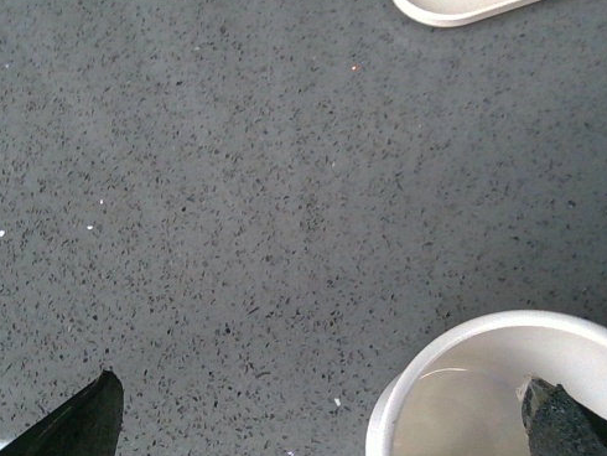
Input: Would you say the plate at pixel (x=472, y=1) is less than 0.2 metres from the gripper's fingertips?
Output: No.
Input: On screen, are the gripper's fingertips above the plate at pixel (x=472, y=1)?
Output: No.
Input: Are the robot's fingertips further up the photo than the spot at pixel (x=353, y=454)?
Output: Yes.
